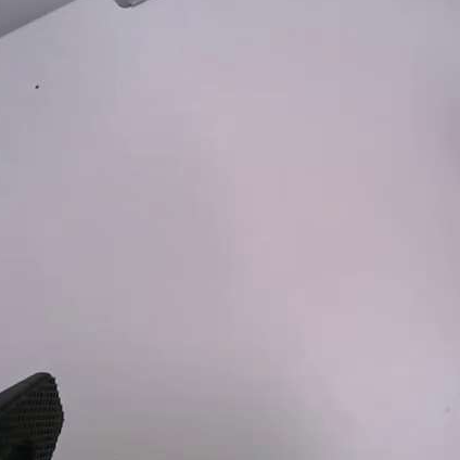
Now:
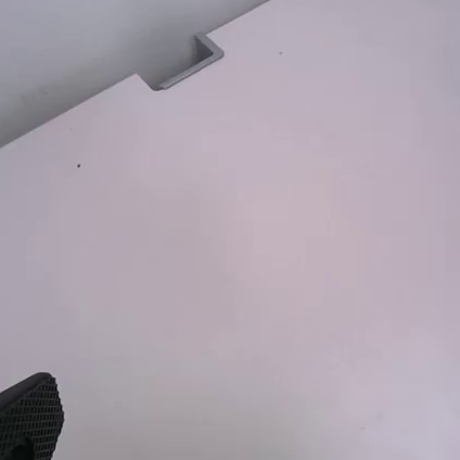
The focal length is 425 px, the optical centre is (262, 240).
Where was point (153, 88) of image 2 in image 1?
[120, 4]
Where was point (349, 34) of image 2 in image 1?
out of view
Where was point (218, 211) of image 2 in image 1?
[189, 138]
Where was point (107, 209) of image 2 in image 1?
[70, 133]
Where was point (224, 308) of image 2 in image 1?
[192, 239]
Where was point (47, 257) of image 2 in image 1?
[3, 182]
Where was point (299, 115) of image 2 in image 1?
[279, 40]
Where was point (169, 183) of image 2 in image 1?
[137, 108]
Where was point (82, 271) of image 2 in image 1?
[42, 198]
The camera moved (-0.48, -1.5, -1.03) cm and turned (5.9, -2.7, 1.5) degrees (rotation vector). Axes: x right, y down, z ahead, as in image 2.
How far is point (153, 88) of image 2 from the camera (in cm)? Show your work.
In image 1: (120, 4)
Lens distortion: small
With the camera's turn undone = (120, 4) rotated by (-5.9, 2.7, -1.5) degrees = (143, 64)
Disparity in y = 64 − 88 = -24 px
Pixels from centre = 64 − 240 = -176 px
Depth = (focal length × move down − pixels from centre × move ahead) / disparity = (425 × (-1.5) − (-176) × (-1.03)) / (-24) = (-637.5 − 181.28) / (-24) = -818.78 / (-24) = 34.1 cm
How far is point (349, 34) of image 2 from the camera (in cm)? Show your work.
In image 1: out of view, so can't triangulate
Depth ≈ 34.7 cm
